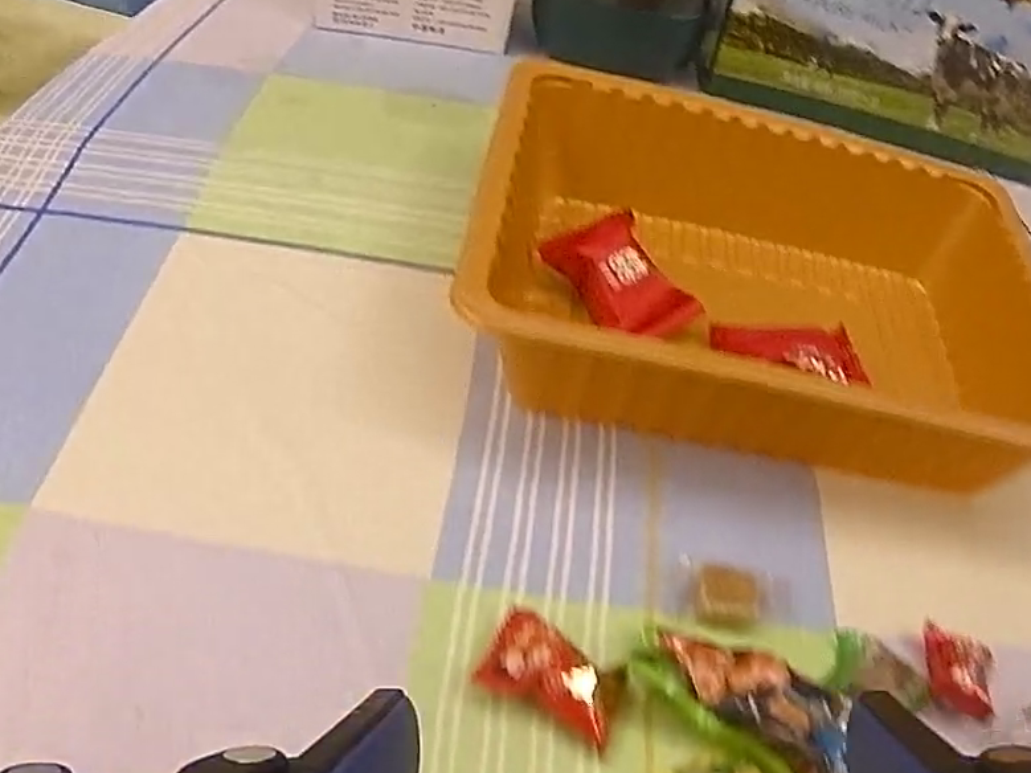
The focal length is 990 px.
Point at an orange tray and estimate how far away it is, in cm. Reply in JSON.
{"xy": [782, 219], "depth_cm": 51.9}
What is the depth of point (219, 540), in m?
0.318
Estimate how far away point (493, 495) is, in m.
0.365
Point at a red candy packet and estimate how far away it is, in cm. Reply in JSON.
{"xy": [532, 661], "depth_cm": 30.0}
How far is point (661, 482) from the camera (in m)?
0.391
